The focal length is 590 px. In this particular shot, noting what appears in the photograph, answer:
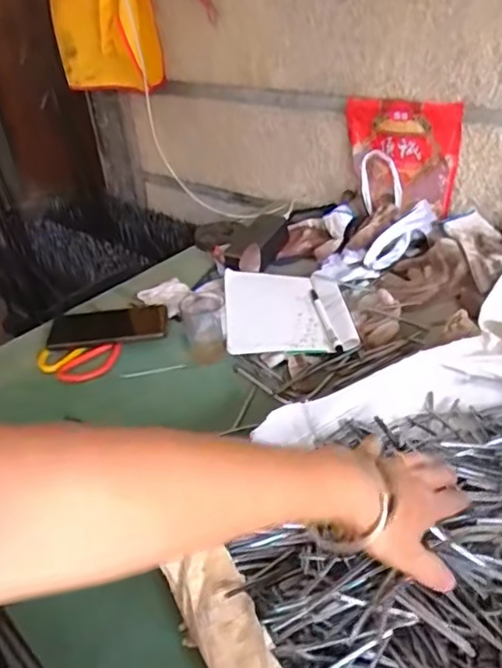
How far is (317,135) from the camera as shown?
3.734ft

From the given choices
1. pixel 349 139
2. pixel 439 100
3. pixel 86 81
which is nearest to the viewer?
pixel 439 100

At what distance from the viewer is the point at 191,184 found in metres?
1.408

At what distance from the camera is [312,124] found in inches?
44.81

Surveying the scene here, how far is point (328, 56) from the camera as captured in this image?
1.052 m

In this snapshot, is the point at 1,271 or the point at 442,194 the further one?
the point at 1,271

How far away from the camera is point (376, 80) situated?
996mm

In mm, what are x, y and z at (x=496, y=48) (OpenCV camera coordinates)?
(370, -430, 851)

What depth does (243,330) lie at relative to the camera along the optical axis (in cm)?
78.6

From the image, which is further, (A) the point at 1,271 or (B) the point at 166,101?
(A) the point at 1,271

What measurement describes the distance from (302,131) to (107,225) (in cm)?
59.9

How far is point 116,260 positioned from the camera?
1.351 metres

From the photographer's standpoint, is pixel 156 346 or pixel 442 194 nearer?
pixel 156 346

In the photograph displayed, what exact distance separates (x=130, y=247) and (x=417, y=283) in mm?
769

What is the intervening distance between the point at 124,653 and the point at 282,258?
674 millimetres

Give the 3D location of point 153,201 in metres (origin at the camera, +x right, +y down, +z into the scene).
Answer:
(-0.251, -0.347, 1.530)

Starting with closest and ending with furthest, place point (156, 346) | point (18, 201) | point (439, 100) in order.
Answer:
point (156, 346), point (439, 100), point (18, 201)

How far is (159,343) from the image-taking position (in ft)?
2.666

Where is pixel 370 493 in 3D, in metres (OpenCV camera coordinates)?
(0.072, 0.095, 0.353)

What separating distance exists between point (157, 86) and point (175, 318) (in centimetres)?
69.2

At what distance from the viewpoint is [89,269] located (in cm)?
135.2

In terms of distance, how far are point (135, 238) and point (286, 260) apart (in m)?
0.553

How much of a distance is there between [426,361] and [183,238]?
2.843 ft
